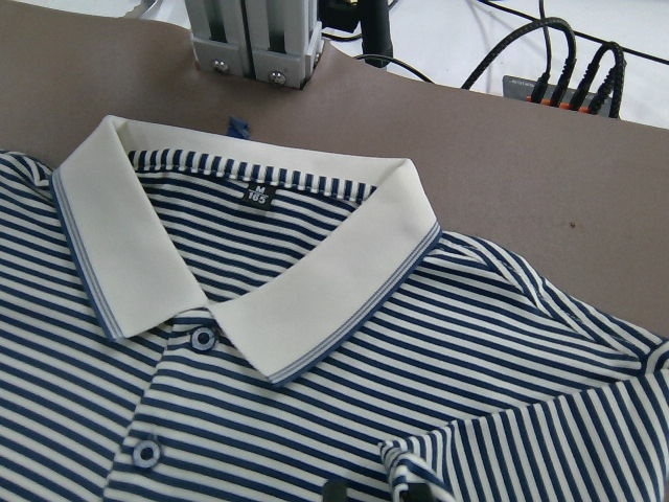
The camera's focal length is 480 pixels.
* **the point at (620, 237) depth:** 253 mm
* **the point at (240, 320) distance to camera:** 217 mm
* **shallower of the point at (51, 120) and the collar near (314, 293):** the collar near (314, 293)
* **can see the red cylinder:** no
